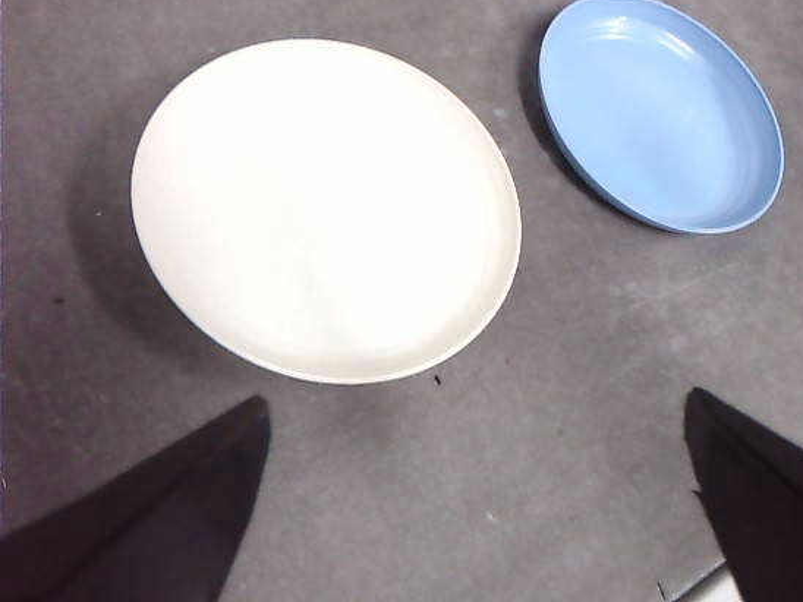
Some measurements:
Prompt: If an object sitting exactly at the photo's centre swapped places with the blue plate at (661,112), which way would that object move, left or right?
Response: right

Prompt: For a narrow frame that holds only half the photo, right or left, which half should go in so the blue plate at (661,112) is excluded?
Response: left

